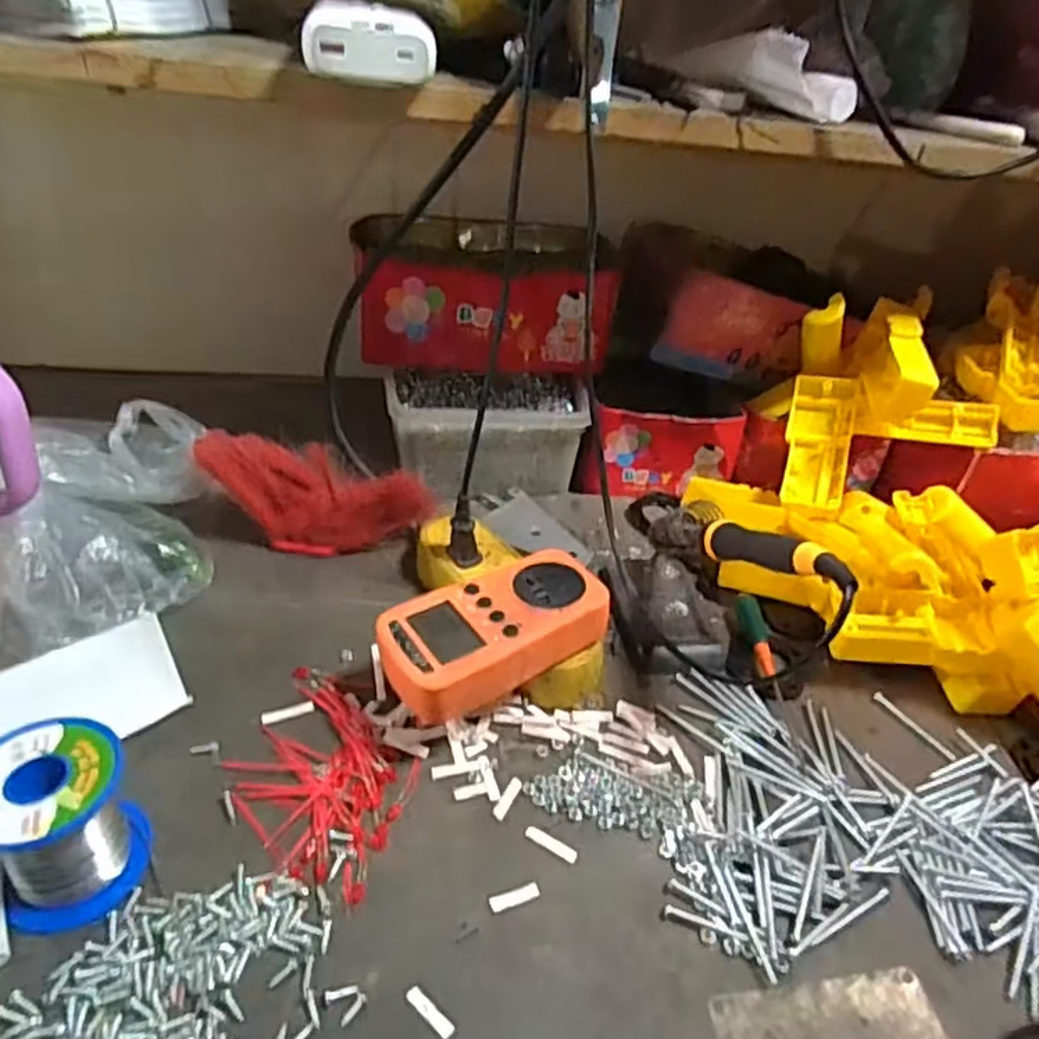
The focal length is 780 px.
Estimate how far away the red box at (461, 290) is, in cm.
67.8
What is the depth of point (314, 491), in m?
0.536
